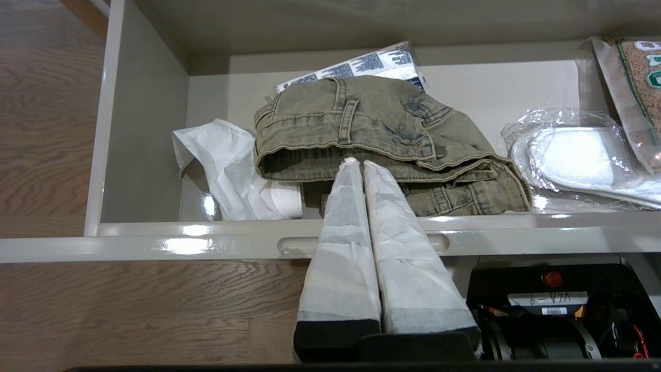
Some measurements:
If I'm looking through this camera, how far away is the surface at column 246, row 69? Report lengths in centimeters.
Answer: 51.5 cm
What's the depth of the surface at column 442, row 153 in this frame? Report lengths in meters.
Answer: 0.317 m
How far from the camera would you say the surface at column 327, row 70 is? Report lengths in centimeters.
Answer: 46.6 cm
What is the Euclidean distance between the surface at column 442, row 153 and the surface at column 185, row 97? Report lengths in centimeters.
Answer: 39.0 cm
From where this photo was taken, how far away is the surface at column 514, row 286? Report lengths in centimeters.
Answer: 57.3 cm
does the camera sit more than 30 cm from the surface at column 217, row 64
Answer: yes
